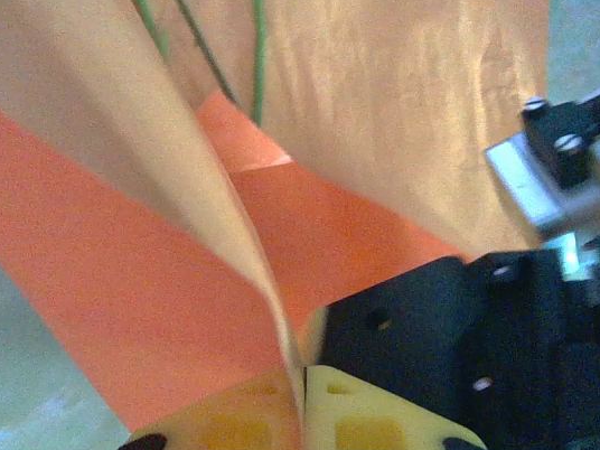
In this picture, how far from the camera is the spot at <385, 24>? Round it. Don't use digits.
thirty-one centimetres
How far apart are the spot at <463, 165> and the spot at <402, 223> in real space, point to point? Round it. Don't use digits.
seven centimetres
In terms of distance to the camera, which is greater: the spot at <141, 418> or the spot at <490, 209>?
the spot at <490, 209>
What's the camera depth reading for the spot at <402, 223>? Round it. Don't use digits.
twenty-six centimetres
How far is the spot at <463, 165> beyond the spot at <50, 308> as seen from the camera? Round it. Don't use digits.
eleven centimetres
Find the distance between the spot at <430, 377> and the camera. Round it. Don't use digits.
nine centimetres
Length of the straight line joining the spot at <490, 209> and the spot at <385, 24>? Round it. Don't use digits.
fifteen centimetres
